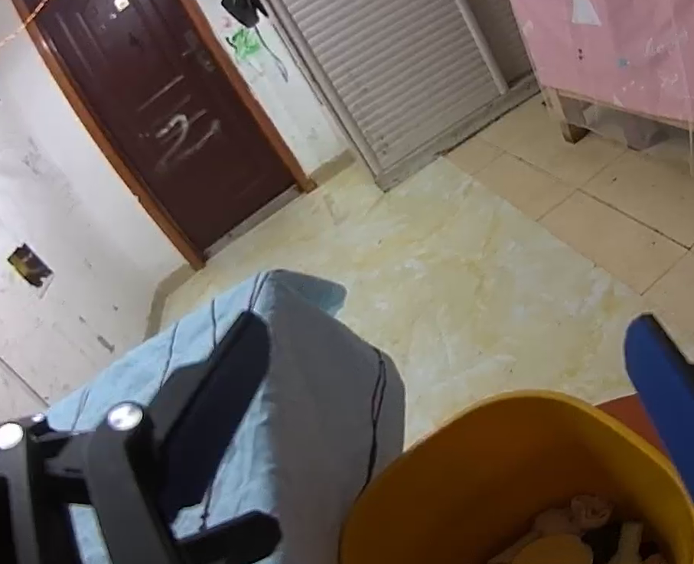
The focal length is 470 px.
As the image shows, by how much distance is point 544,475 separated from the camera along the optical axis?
36.3 centimetres

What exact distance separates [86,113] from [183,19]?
74.7 cm

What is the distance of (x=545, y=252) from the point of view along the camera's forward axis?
129.4cm

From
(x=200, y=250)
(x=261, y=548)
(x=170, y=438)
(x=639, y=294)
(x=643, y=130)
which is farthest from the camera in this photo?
(x=200, y=250)

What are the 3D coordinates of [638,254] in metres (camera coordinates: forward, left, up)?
(1.065, -0.757, 0.050)

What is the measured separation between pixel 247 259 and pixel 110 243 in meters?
0.890

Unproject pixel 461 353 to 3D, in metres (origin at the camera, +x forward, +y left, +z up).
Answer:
(1.231, -0.298, -0.195)

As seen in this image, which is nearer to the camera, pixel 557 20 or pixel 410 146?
pixel 557 20

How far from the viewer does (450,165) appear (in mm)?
1985

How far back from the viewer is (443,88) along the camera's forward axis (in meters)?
1.956

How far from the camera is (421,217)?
1816 millimetres

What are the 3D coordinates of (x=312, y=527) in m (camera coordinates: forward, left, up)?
(0.254, 0.027, -0.147)

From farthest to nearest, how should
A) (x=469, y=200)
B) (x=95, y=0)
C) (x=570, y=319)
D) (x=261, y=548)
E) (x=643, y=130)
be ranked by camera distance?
(x=95, y=0) → (x=469, y=200) → (x=643, y=130) → (x=570, y=319) → (x=261, y=548)

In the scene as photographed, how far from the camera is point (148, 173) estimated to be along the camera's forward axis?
2.521 meters

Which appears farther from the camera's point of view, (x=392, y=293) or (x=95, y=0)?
(x=95, y=0)

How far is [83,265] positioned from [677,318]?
8.146 ft

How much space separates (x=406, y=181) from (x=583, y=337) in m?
1.269

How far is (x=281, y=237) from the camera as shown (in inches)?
95.72

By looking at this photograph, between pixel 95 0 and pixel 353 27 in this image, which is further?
pixel 95 0

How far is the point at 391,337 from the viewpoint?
56.54 inches

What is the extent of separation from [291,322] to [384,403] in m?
0.119

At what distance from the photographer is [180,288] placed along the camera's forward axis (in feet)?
9.038

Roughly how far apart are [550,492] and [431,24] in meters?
1.942
